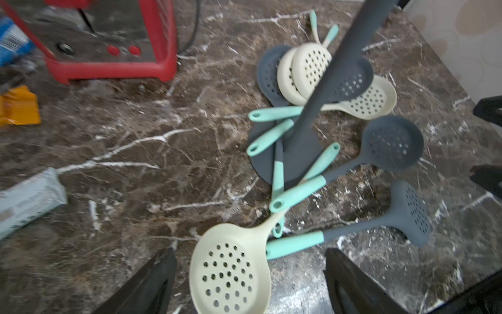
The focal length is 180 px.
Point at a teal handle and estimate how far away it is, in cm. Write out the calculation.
Pixel: (283, 246)
Endpoints: (266, 251), (323, 237)
Size in pixels = sqrt((323 - 266)^2 + (251 - 237)^2) = 59 px
True size ≈ 8.6 cm
Depth = focal length * true size / size in pixels = 180 * 8.6 / 59 = 26.2 cm
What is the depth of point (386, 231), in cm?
29.7
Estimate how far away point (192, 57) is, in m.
0.35
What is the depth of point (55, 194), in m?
0.22
